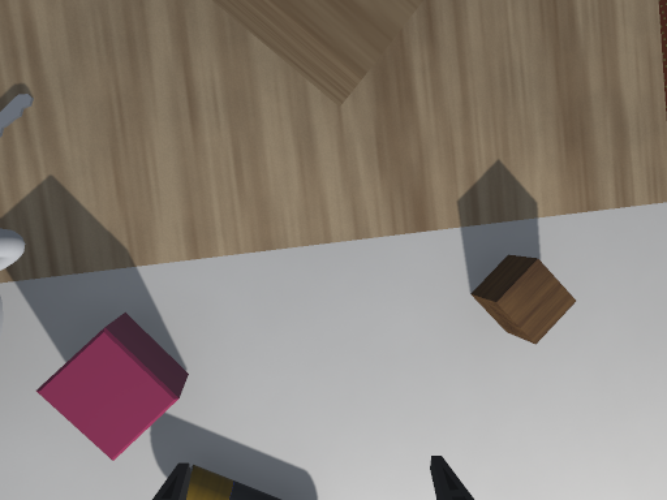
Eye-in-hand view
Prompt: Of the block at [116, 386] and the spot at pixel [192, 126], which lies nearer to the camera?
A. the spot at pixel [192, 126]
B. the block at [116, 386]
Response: B

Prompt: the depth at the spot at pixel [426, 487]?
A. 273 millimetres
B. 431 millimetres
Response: A

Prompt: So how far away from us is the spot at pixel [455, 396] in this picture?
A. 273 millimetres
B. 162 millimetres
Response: A

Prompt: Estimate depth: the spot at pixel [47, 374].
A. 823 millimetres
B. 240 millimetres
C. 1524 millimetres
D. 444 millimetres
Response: B

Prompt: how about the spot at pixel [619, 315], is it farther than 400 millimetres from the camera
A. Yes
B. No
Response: B

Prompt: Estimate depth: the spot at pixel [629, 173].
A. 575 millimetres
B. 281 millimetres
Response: B

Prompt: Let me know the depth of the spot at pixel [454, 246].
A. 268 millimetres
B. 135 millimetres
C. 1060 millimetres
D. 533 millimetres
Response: A

